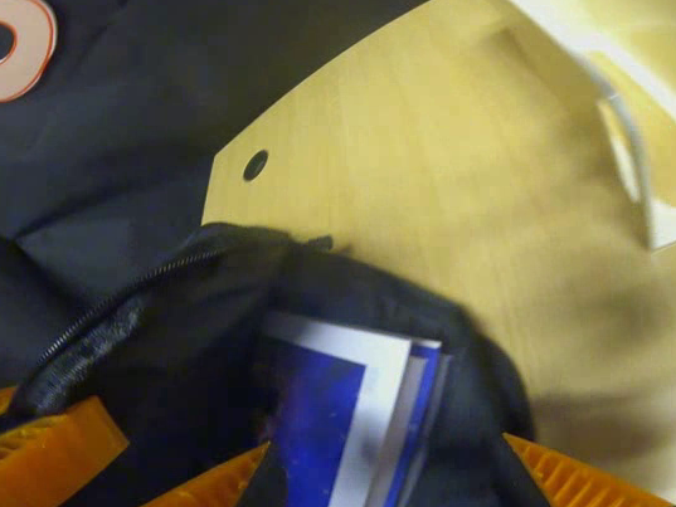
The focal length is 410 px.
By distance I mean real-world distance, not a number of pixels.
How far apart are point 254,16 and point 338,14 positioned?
0.111 m

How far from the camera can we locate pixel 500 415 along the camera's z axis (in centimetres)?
20.4

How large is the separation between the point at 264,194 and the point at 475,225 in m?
0.322

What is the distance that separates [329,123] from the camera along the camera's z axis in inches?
19.07

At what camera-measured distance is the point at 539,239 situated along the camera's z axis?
0.801ft

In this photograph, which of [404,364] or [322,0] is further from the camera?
[322,0]

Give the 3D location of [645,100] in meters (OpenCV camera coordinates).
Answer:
(0.215, -0.134, 0.209)

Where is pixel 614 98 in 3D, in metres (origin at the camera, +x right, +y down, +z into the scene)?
(0.103, -0.071, 0.117)

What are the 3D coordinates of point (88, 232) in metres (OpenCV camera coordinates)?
(-0.565, -0.067, 0.792)

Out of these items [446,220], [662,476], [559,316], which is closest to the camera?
[662,476]

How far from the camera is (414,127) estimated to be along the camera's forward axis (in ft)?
1.216

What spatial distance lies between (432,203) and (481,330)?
12.6 cm

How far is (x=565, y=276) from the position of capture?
0.730 ft

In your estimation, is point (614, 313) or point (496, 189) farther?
point (496, 189)

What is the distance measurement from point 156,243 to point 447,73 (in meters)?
0.759

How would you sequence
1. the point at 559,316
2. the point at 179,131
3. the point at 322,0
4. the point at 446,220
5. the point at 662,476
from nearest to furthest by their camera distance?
the point at 662,476
the point at 559,316
the point at 446,220
the point at 322,0
the point at 179,131

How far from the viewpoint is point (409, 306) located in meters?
0.269

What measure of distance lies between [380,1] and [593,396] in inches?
21.86

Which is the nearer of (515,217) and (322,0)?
(515,217)

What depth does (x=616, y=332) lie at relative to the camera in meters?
0.188

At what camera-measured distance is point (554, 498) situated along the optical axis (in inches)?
3.36

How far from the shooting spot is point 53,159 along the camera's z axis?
60.8 centimetres

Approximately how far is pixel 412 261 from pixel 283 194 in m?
0.239
